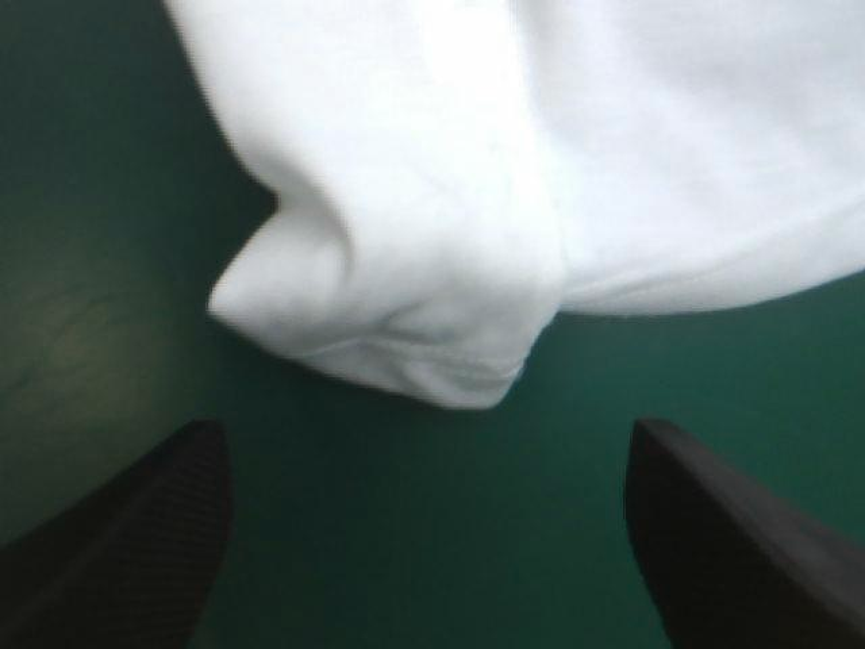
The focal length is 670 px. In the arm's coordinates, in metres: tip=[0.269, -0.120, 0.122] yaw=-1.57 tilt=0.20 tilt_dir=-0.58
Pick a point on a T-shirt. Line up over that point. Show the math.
T-shirt: at (695, 195)
Where the gripper would land: (414, 389)
Gap right in the image ≈ 0.070 m
Gap up in the image ≈ 0.044 m
Image right, in the arm's axes = (cos(yaw), sin(yaw)) = (cos(-1.57), sin(-1.57)) = (0.001, -1.000)
Image up, in the arm's axes = (-sin(yaw), cos(yaw)) = (1.000, 0.001)
Move = gap right · image right + gap up · image up = 0.070 · (0.001, -1.000) + 0.044 · (1.000, 0.001) = (0.044, -0.070) m
New position = tip + move = (0.269, -0.120) + (0.044, -0.070) = (0.313, -0.190) m
Length of the move = √(0.044² + (-0.070)²) = 0.083 m
Lined up already (within 0.02 m)? 0.083 ≥ 0.02, so no
